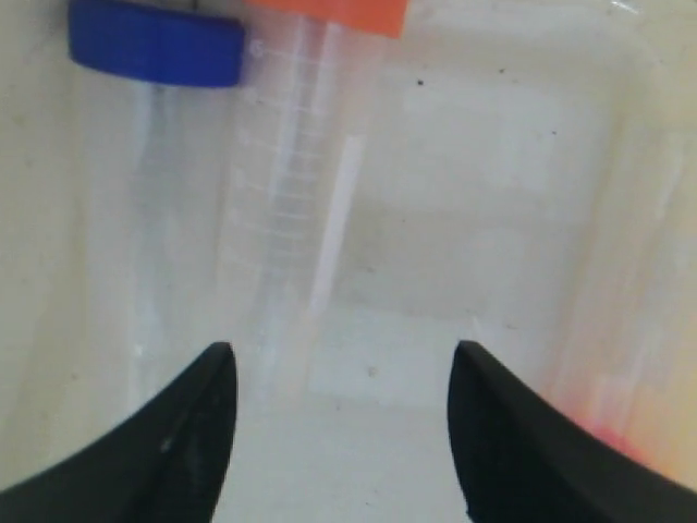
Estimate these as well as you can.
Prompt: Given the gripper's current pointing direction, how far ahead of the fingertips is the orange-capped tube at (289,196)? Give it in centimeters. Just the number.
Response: 3

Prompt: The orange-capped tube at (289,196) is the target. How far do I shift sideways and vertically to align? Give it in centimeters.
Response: 1 left, 3 up

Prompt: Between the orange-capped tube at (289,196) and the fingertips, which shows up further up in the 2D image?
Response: the orange-capped tube at (289,196)

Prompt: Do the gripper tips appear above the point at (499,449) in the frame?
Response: yes

